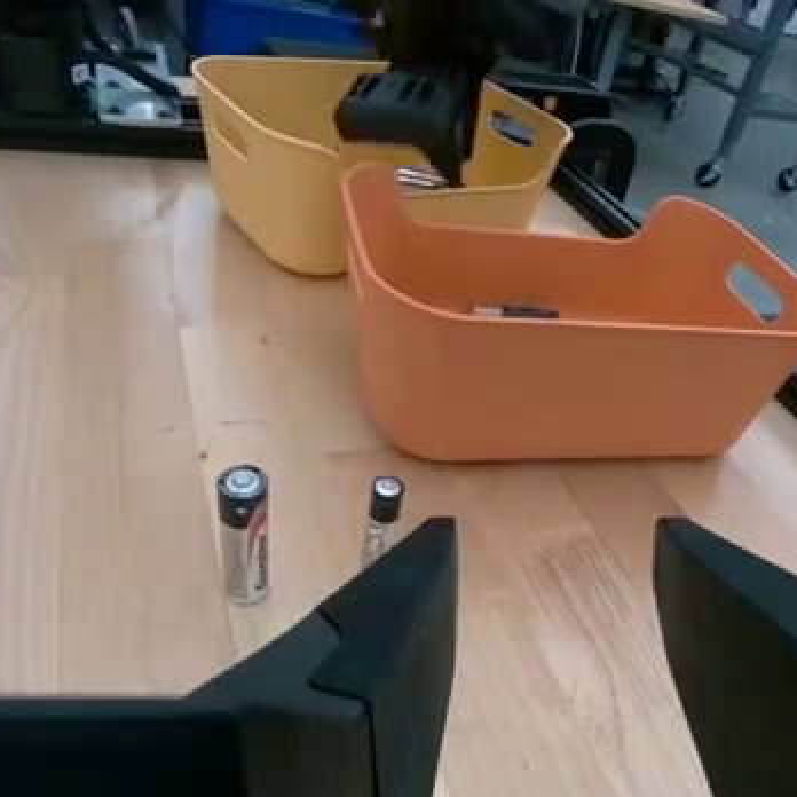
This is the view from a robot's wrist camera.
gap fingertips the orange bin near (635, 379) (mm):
189
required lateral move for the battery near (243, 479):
left
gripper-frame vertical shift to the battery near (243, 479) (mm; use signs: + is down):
36
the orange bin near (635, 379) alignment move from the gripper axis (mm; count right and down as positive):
45, 32
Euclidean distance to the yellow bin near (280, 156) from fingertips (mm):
306
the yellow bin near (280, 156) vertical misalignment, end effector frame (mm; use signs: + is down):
-47
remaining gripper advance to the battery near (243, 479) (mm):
98
